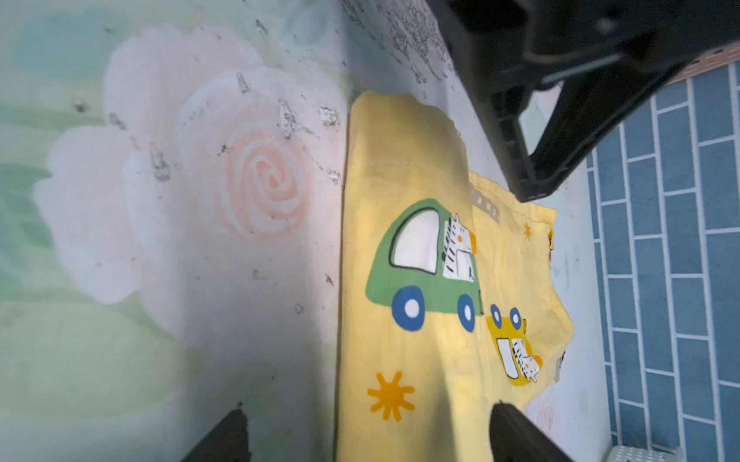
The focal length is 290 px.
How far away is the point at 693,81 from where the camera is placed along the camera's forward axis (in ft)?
1.630

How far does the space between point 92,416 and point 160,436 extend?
0.020 meters

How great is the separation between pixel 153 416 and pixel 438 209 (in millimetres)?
136

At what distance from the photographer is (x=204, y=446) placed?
72 mm

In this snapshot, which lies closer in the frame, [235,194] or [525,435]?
[525,435]

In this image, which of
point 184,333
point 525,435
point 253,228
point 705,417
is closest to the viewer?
point 525,435

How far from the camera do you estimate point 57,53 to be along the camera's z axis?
0.279 ft

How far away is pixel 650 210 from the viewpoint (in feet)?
1.707

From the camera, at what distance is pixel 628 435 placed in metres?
0.512

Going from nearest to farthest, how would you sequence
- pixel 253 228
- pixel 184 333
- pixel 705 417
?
pixel 184 333, pixel 253 228, pixel 705 417

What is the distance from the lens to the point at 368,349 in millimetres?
126

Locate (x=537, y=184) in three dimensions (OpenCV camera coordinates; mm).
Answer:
(76, -19, 137)

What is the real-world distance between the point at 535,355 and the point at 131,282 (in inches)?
11.51

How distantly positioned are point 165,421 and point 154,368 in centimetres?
1.7

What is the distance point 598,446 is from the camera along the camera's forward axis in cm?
48.3

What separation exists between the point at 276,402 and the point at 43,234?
9.1 cm

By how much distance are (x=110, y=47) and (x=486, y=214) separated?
0.739 feet

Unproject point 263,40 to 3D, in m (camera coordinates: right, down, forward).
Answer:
(-0.046, -0.076, 0.130)

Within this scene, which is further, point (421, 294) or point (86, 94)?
point (421, 294)

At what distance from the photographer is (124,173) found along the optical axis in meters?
0.092

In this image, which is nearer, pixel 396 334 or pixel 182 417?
pixel 182 417

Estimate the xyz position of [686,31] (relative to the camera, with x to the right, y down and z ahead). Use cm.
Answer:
(7.0, -4.1, 6.9)

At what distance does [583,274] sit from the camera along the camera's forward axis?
0.482 m
